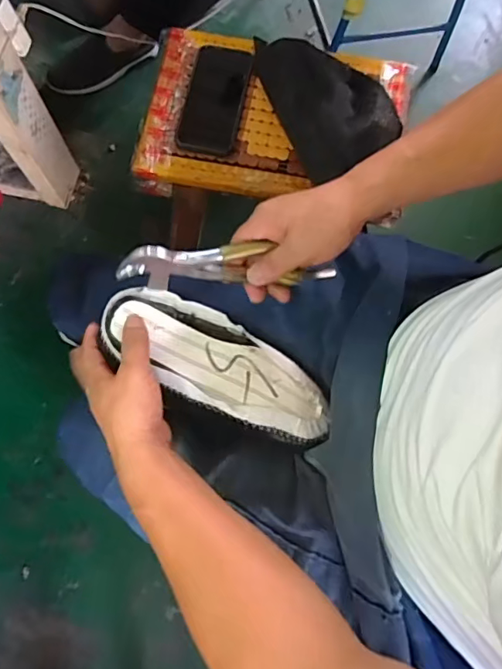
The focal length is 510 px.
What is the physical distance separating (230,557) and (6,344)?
0.87m

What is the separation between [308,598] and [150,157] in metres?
0.53

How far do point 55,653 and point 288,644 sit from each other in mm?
807

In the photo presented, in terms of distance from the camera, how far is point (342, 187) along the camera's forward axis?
410mm

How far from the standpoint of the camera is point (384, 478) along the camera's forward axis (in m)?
0.41

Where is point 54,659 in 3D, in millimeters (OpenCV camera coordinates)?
(-348, 554, 966)

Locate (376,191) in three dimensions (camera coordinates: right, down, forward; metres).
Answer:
(0.099, -0.118, 0.406)

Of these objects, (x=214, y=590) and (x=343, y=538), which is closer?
(x=214, y=590)

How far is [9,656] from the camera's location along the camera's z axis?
952 mm

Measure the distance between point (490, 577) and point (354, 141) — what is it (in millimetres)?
462

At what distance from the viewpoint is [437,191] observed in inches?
16.64

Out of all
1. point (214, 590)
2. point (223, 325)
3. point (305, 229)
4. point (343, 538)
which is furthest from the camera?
point (223, 325)

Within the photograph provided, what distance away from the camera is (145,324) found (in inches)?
18.97

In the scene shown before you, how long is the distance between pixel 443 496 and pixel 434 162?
246 millimetres

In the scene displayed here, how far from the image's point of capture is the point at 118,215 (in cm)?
113.3

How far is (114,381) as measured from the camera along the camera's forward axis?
448 mm

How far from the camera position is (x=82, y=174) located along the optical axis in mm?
1137

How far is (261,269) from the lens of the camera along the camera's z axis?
44.2 cm

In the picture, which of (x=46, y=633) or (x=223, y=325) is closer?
(x=223, y=325)

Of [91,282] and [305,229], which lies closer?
[305,229]

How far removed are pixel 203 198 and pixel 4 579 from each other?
77.8 centimetres

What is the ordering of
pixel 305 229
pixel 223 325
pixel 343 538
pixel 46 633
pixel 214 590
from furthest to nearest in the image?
pixel 46 633, pixel 223 325, pixel 343 538, pixel 305 229, pixel 214 590

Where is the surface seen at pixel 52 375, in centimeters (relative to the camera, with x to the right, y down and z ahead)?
(-43.0, 7.9, 110.6)
